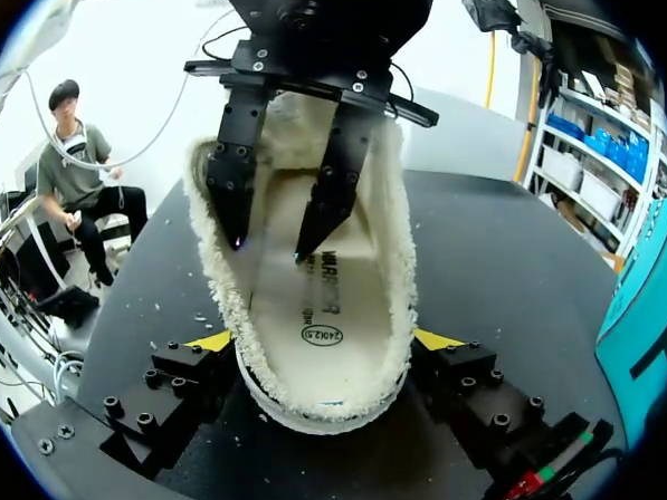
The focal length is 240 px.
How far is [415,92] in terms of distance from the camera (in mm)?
282

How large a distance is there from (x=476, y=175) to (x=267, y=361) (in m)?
0.474

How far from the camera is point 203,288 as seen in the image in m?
0.144

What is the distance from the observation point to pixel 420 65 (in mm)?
1140

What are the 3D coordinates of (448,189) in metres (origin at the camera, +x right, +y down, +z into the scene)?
(0.170, -0.089, 0.311)

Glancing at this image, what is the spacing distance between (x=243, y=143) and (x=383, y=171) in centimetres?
7.0

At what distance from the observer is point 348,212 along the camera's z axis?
0.409ft

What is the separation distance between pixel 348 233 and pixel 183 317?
119 millimetres

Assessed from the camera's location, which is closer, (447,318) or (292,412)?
(292,412)

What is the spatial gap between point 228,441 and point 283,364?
50 mm

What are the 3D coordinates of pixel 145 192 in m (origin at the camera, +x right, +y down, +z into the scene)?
(-1.434, -0.443, 1.351)

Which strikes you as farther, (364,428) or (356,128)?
(356,128)

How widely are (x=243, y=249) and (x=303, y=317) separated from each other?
0.051 m

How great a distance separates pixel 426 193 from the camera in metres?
0.290

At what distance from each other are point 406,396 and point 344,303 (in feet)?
0.192

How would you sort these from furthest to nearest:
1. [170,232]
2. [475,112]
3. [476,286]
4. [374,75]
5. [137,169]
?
[137,169] → [475,112] → [170,232] → [476,286] → [374,75]

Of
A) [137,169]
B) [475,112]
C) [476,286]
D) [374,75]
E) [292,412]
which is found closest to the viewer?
[292,412]

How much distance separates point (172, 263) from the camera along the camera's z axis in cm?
16.0

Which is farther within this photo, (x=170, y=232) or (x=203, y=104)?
(x=203, y=104)

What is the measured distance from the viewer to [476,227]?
0.230 m

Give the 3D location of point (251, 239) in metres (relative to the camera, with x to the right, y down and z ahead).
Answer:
(-0.048, -0.006, 0.133)

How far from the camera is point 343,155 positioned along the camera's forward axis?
0.111 metres

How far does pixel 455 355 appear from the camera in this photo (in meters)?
0.071
